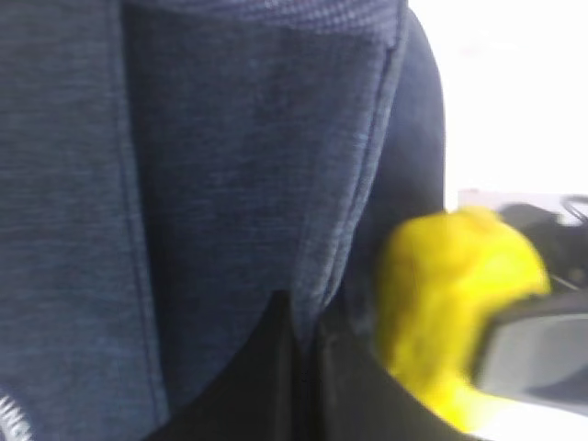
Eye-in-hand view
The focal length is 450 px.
Query: what depth is the spot at pixel (356, 373) at
A) 28.1 cm
B) 14.9 cm
C) 7.9 cm
D) 4.2 cm
Result: C)
Query: Seen from the camera, which is farther off, the spot at pixel (261, 423) or the spot at pixel (346, 338)?
A) the spot at pixel (261, 423)
B) the spot at pixel (346, 338)
Result: B)
Query: distance camera the spot at pixel (322, 333)
A) 9.4 cm
B) 18.8 cm
Result: A)
Query: What margin of depth does the spot at pixel (281, 294) have over the spot at pixel (333, 355)?
A) 2.9 cm
B) 4.6 cm
Result: A)
Query: What distance separates the spot at pixel (272, 358) from the camera?
A) 8.4 cm
B) 12.4 cm
Result: A)
Query: Kindly provide the distance between the spot at pixel (281, 294) and the spot at pixel (322, 333).
A) 2.3 cm
B) 3.7 cm
Result: A)
